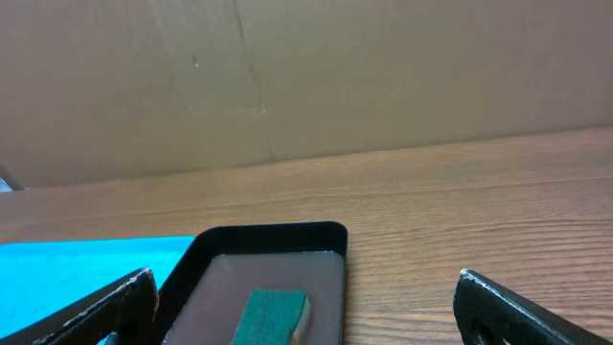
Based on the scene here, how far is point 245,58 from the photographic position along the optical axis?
56.1 centimetres

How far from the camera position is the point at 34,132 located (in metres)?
0.706

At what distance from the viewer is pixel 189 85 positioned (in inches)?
23.52

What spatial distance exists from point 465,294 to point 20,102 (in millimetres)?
901

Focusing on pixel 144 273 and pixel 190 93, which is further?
pixel 190 93

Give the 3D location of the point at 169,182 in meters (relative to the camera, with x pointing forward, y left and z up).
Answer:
(0.655, 0.285, -0.024)

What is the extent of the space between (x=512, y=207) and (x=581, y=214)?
6.7 cm

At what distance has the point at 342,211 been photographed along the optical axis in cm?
45.1

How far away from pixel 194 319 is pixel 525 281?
1.066 feet

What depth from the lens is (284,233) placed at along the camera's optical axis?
373 millimetres

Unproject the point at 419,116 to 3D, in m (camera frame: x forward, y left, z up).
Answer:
(0.575, -0.214, 0.102)

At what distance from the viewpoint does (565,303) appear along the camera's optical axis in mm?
265

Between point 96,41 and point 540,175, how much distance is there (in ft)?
2.564

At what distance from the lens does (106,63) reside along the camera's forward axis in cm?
59.7

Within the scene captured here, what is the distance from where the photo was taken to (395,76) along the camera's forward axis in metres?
0.545

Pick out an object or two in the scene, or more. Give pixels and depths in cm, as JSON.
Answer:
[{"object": "sponge", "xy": [270, 314], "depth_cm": 27.1}]

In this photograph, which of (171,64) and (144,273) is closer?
(144,273)

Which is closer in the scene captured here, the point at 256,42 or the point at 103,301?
the point at 103,301
